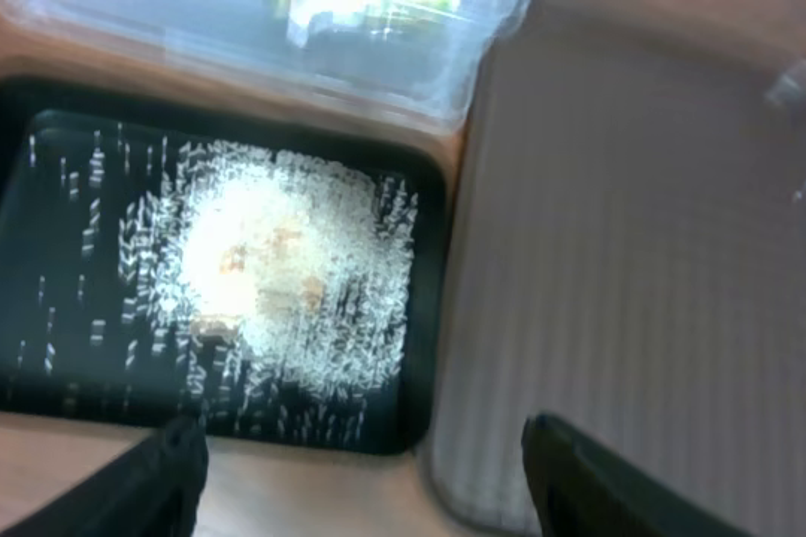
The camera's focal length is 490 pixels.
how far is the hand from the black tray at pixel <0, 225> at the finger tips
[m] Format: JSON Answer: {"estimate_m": 0.282}
